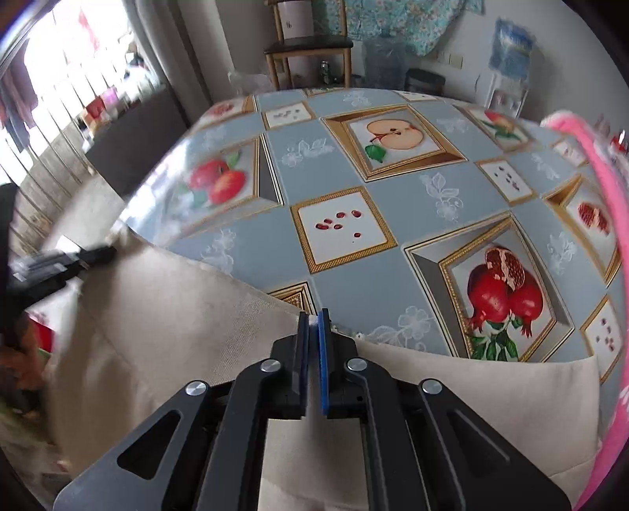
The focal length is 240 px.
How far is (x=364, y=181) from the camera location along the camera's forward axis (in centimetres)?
21.2

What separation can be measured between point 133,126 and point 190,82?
44.5cm

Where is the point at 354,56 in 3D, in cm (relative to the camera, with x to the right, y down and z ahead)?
(27.6, -132.4, 113.7)

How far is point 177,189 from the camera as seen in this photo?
9.57 inches

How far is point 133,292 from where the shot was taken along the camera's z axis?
151mm

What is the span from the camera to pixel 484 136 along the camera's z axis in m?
0.236

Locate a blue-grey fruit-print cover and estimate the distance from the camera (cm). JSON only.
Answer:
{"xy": [354, 275], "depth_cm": 16.8}

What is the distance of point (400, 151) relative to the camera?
8.99 inches

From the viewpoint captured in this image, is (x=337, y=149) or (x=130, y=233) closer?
(x=130, y=233)

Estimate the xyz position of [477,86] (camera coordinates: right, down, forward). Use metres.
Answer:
(1.092, -1.150, 1.004)

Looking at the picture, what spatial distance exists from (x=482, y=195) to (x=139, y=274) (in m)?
0.317

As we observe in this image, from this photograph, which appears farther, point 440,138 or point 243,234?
point 440,138

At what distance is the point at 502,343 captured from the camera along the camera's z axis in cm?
12.7

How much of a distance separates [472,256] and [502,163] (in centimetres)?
16.3

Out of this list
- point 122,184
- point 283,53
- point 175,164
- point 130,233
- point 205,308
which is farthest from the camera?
point 122,184

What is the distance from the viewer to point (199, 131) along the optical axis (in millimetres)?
308

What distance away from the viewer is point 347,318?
15.4 centimetres

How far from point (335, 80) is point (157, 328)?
1.780 m
